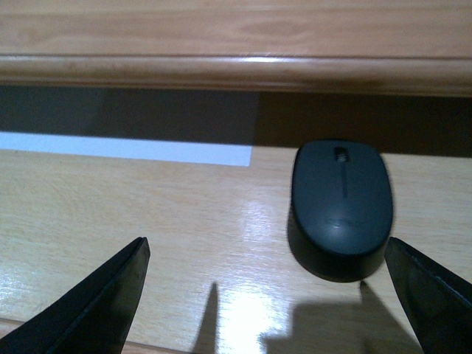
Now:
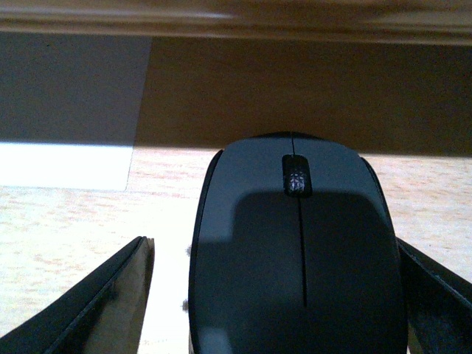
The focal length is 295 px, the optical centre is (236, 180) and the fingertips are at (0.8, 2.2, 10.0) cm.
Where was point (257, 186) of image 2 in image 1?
[322, 159]
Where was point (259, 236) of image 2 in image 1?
[324, 177]
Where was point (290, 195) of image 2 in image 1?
[338, 162]
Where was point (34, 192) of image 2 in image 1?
[202, 166]
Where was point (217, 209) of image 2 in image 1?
[302, 167]
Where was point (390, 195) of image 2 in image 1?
[395, 174]
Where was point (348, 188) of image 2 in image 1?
[367, 161]
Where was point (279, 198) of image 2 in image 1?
[333, 163]
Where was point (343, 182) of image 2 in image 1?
[365, 158]
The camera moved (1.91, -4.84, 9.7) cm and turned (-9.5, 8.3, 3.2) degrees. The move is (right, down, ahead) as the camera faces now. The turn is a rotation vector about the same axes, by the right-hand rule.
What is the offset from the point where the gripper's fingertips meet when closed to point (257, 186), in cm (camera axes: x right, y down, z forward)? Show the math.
Match in image 1: (322, 159)
Lens distortion: small
With the camera's turn undone = (322, 159) rotated by (9.5, -8.3, -3.2) degrees = (276, 107)
Disparity in y = 107 - 186 = -79 px
Pixels from centre = 107 - 180 = -73 px
Depth = (focal length * move down - pixels from centre * move ahead) / disparity = (295 * (-4.84) - (-73) * 9.7) / (-79) = (-1427.8 - (-708.1)) / (-79) = -719.7 / (-79) = 9.1 cm
Right of the camera = (x - centre x) * depth / focal length = (257 - 236) * 9.1 / 295 = 0.6 cm
Down from the camera = (y - centre y) * depth / focal length = (186 - 180) * 9.1 / 295 = 0.2 cm
Offset = (right, down, depth) - fingertips = (0.6, 0.2, 9.1) - (0.8, 2.2, 10.0) = (-0.2, -2.0, -0.9) cm
Between the fingers? no
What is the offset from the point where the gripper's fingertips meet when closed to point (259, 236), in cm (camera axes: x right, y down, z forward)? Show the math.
Match in image 1: (324, 177)
Lens distortion: small
With the camera's turn undone = (324, 177) rotated by (9.5, -8.3, -3.2) degrees = (278, 125)
Disparity in y = 125 - 236 = -111 px
Pixels from centre = 125 - 180 = -55 px
Depth = (focal length * move down - pixels from centre * move ahead) / disparity = (295 * (-4.84) - (-55) * 9.7) / (-111) = (-1427.8 - (-533.5)) / (-111) = -894.3 / (-111) = 8.1 cm
Right of the camera = (x - centre x) * depth / focal length = (259 - 236) * 8.1 / 295 = 0.6 cm
Down from the camera = (y - centre y) * depth / focal length = (236 - 180) * 8.1 / 295 = 1.5 cm
Offset = (right, down, depth) - fingertips = (0.6, 1.5, 8.1) - (0.8, 2.2, 10.0) = (-0.2, -0.7, -1.9) cm
Between the fingers? maybe
